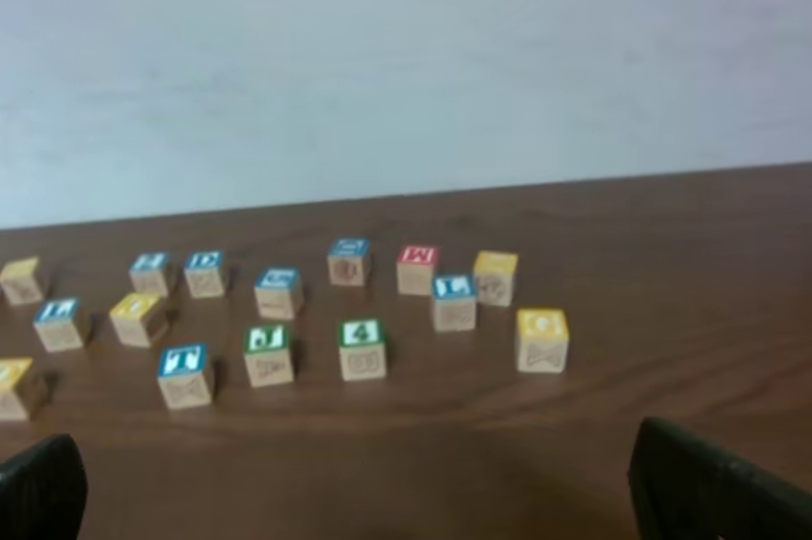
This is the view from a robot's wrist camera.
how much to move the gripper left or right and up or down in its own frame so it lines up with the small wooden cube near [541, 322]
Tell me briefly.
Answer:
Move 129 millimetres to the right and 103 millimetres down.
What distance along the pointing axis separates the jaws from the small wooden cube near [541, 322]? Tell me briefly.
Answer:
Roughly 244 millimetres.
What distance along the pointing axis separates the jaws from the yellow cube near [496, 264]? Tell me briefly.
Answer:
Roughly 322 millimetres.
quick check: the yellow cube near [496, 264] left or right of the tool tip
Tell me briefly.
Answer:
Right, as far as I can tell.
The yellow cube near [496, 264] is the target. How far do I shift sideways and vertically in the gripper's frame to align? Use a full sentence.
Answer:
Move the gripper 117 millimetres to the right and 94 millimetres down.
